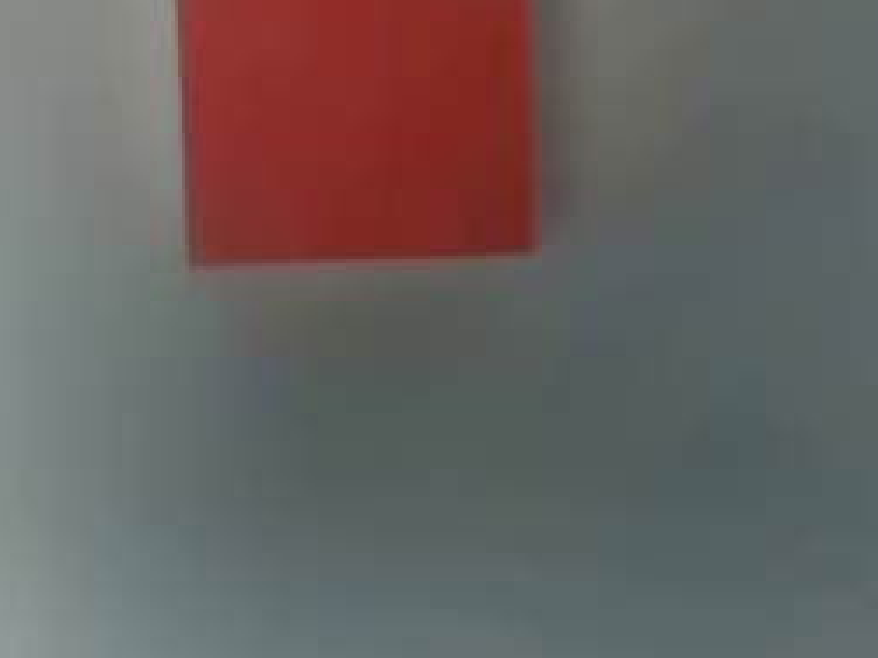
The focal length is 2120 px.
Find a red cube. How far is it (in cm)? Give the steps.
Position in the image: (355, 36)
Edge pixels: (183, 88), (530, 77)
Size in the image = √((530 − 183)² + (88 − 77)²) = 347 px
Actual size ≈ 3.8 cm
Depth = focal length × actual size ÷ size in the image = 2120 × 3.8 ÷ 347 = 23.2 cm
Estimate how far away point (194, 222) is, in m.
0.237
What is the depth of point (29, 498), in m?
0.272
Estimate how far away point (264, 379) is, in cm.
27.3
